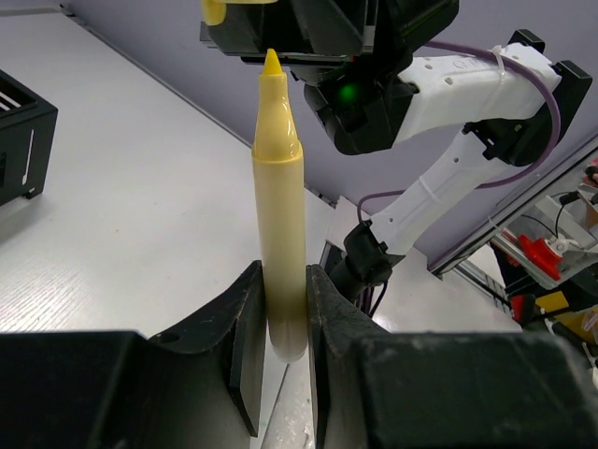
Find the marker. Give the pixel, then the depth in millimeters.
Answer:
[278, 215], 110 millimeters

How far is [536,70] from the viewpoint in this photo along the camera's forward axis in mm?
341

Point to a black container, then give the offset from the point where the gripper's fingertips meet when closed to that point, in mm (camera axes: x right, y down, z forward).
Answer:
(19,140), offset (-272, -104, 206)

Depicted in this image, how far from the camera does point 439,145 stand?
2.504ft

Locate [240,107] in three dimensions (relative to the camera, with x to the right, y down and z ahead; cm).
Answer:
(-13.7, -27.4, 81.7)

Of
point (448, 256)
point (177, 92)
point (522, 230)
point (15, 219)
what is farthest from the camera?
point (522, 230)

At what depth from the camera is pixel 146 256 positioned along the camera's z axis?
47.7cm

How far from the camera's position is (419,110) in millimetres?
305

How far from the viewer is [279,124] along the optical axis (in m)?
0.100

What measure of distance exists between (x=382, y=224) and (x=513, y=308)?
0.680 m

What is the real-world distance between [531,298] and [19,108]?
1.106m

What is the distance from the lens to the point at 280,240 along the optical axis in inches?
4.48

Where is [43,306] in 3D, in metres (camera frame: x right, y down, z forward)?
(-0.264, 0.078, 0.369)

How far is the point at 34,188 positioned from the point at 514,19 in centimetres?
76.0

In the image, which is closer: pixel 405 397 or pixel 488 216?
pixel 405 397

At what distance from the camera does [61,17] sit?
0.720 m

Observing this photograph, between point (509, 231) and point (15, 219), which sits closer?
point (15, 219)

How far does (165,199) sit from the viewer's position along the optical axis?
561 millimetres

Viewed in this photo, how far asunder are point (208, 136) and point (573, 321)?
396.9 cm
